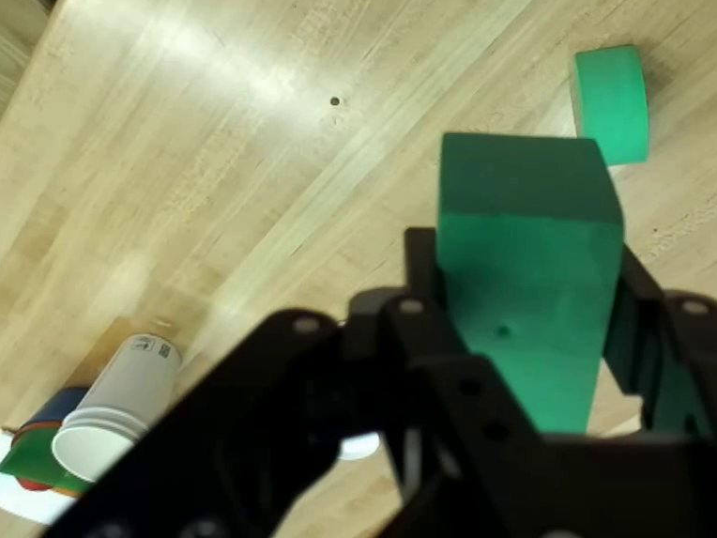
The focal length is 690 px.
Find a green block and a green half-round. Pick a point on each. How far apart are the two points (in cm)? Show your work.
Green block: at (536, 308), depth ~ 14.7 cm
Green half-round: at (614, 103), depth ~ 41.3 cm
Difference across the image ~ 13.1 cm
Depth difference = 41.3 - 14.7 = 26.6 cm
Straight-line distance = sqrt(difference across the image**2 + depth difference**2) = sqrt(13.1**2 + 26.6**2) = 29.7 cm
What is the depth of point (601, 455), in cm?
9.2
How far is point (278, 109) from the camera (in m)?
0.481
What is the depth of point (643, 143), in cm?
42.0
